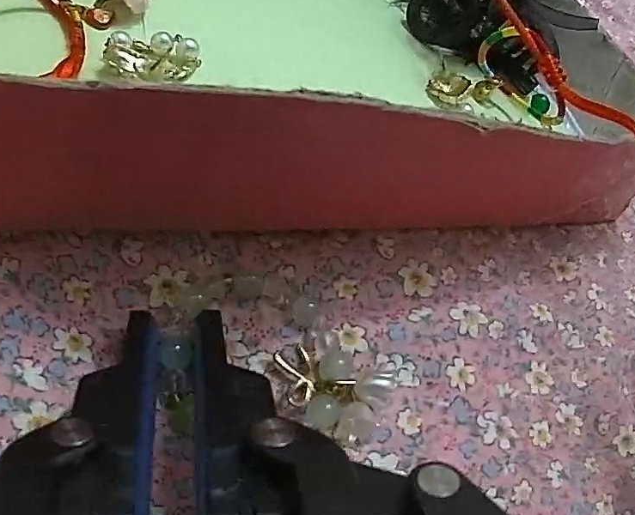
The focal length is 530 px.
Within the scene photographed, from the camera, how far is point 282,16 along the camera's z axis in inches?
7.42

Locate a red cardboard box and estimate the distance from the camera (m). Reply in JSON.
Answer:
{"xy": [266, 178], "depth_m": 0.108}

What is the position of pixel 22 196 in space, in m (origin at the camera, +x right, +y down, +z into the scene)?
(-0.058, -0.012, 0.093)

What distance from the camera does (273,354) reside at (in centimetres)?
12.0

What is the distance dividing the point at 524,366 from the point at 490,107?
112 millimetres

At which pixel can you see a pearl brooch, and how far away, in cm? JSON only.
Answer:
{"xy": [154, 57], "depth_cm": 14.5}

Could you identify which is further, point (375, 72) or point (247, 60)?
point (375, 72)

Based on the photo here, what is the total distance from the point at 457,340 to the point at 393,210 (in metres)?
0.039

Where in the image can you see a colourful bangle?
[9,21]

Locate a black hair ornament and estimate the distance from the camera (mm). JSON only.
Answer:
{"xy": [455, 6], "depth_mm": 203}

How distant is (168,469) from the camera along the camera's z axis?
98mm

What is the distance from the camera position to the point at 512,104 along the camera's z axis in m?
0.219

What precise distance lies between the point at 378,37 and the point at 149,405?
0.177 metres

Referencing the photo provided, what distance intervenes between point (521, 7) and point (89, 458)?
0.233 meters

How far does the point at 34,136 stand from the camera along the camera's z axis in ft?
0.262

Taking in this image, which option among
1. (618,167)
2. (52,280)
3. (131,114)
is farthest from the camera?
(618,167)

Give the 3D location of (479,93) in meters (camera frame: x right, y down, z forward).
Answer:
(0.070, -0.064, 0.206)

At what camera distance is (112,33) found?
5.59 inches

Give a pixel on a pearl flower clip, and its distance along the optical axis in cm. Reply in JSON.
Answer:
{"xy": [338, 382], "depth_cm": 12.2}

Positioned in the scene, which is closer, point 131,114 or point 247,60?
point 131,114

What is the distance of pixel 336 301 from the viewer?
0.436ft

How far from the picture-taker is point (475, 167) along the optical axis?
127mm
